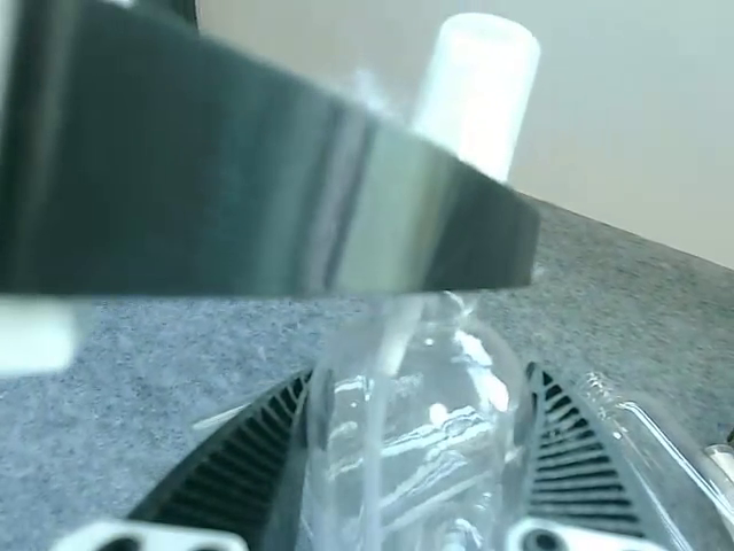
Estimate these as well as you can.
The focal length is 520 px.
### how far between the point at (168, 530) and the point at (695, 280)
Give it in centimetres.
I'd say 41.8 cm.

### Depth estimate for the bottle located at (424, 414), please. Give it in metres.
It's about 0.099 m away.

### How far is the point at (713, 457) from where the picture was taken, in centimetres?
That's 24.2 cm.

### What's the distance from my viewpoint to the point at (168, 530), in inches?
It's 2.8 in away.

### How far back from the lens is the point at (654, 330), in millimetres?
340 mm, roughly.

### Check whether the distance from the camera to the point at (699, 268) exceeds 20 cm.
yes

